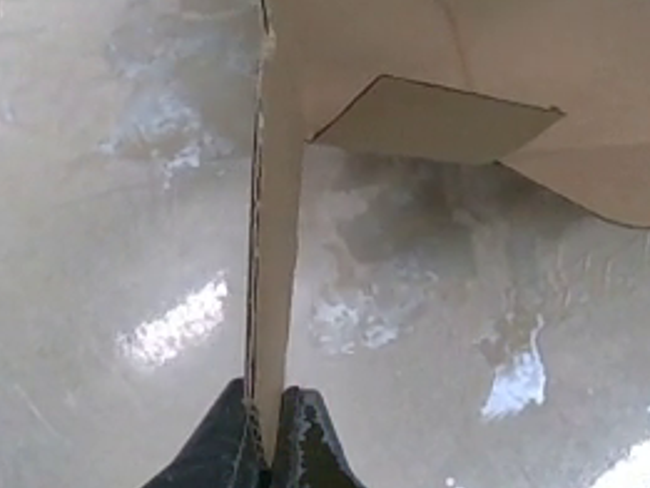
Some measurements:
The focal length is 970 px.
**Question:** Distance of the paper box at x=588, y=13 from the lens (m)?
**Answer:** I'd estimate 0.297 m.

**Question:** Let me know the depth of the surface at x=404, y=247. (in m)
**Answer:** Approximately 0.296 m.

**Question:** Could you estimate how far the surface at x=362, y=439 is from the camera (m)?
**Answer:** That's 0.282 m.

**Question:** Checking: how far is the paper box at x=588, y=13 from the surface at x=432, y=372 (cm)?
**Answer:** ~12.0 cm

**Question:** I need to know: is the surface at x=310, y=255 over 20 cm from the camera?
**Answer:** Yes

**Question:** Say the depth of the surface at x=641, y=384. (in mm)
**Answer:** About 296 mm.

